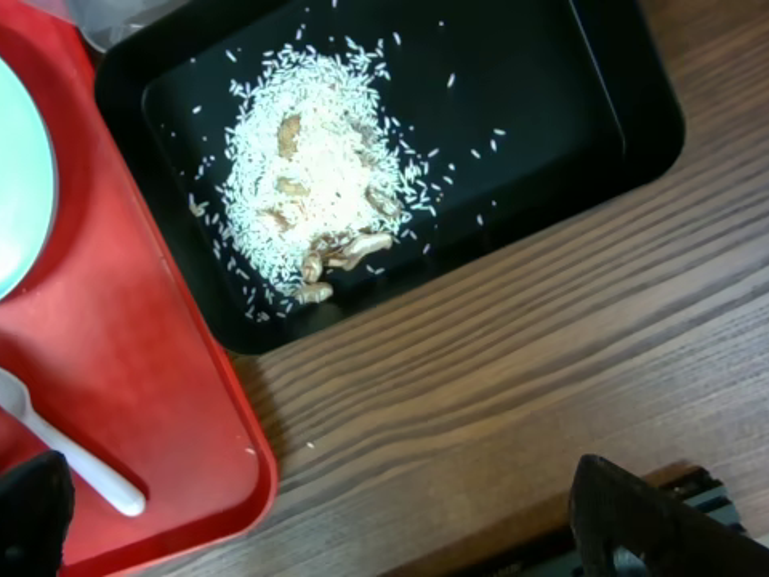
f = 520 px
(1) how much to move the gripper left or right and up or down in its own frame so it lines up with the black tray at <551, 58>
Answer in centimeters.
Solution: It's 12.8 cm right and 6.8 cm up.
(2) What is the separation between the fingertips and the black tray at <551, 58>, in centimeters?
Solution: The gap is 28.4 cm.
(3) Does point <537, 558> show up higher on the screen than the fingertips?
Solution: No.
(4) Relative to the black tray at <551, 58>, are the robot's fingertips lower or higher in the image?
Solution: In the image, the robot's fingertips appear lower than the black tray at <551, 58>.
